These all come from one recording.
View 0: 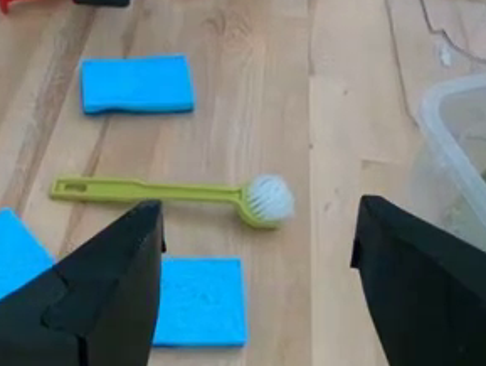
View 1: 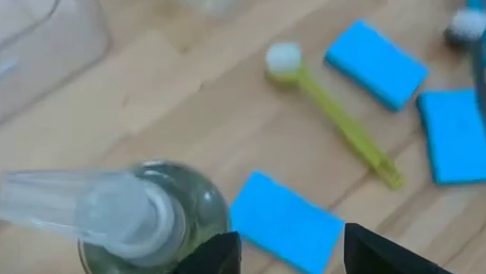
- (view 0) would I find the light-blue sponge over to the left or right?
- Left.
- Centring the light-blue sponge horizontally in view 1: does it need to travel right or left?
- Left.
